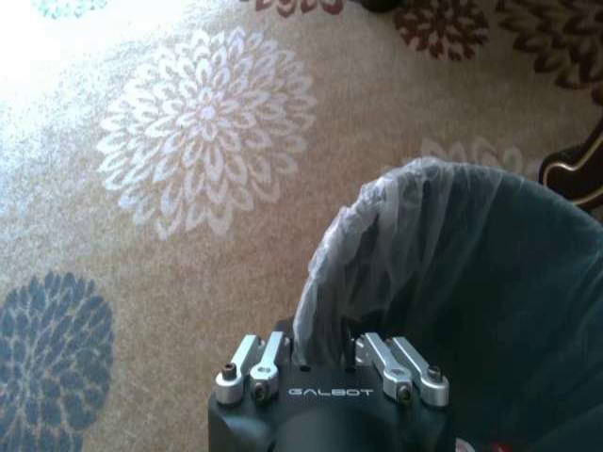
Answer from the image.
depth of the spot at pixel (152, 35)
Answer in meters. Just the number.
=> 0.820
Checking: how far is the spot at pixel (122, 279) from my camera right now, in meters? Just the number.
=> 0.534
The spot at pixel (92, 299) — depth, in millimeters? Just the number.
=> 520
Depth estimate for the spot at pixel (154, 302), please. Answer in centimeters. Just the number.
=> 51.4
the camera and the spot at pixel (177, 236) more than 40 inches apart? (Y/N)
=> N
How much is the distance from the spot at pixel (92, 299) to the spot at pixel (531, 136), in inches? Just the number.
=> 34.0
